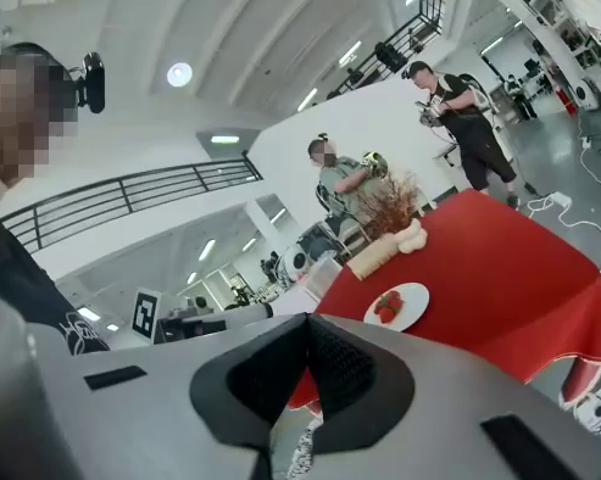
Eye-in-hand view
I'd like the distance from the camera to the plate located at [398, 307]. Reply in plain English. That's 1.1 ft.
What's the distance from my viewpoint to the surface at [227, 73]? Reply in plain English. I'd say 12.2 ft.
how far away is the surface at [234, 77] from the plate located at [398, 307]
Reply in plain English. About 20.5 ft.
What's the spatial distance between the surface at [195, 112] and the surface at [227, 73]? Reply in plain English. I get 4.6 ft.
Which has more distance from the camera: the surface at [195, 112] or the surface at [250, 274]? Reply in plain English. The surface at [250, 274] is further.
